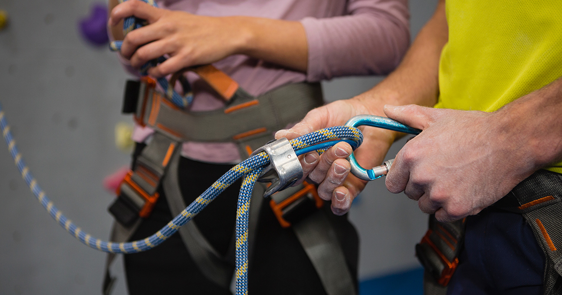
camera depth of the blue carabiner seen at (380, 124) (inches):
15.2
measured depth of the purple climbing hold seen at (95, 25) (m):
1.000
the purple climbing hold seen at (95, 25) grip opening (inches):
2.6
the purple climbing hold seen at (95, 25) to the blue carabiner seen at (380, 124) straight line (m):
0.840
